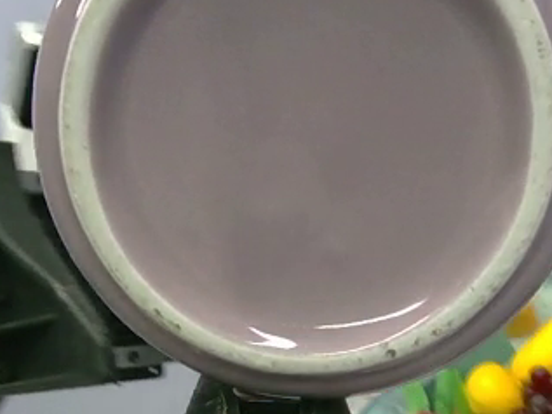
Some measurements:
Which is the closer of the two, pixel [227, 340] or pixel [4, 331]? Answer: pixel [227, 340]
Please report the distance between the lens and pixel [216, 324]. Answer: 10 cm
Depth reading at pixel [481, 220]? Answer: 10 cm
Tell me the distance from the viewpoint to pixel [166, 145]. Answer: 10 cm
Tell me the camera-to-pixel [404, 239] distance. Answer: 10 cm
